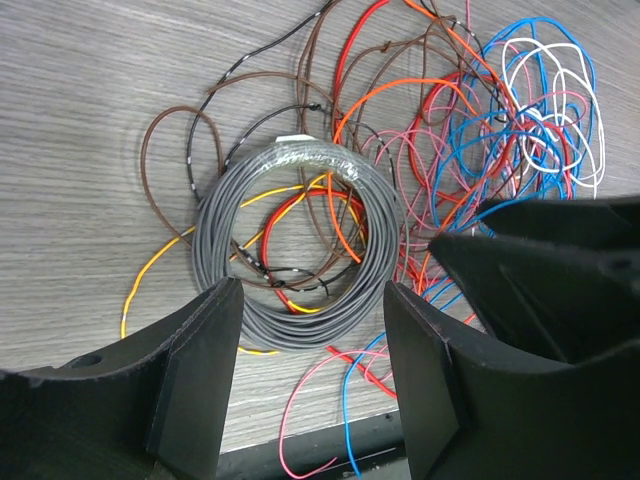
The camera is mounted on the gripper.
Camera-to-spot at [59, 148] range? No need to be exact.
16 cm

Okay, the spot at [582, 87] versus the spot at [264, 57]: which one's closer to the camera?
the spot at [264, 57]

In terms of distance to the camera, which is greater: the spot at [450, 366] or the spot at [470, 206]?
the spot at [470, 206]

